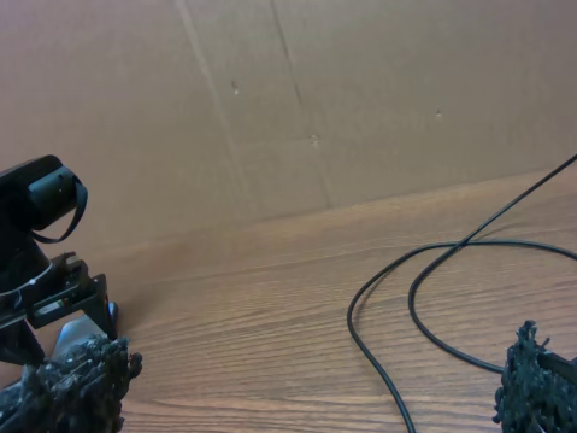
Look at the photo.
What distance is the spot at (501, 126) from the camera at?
52.9 centimeters
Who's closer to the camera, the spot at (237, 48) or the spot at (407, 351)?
The spot at (407, 351)
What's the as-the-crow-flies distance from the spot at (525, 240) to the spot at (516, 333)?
14.0 centimeters
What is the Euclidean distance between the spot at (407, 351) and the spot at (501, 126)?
37.3 centimeters
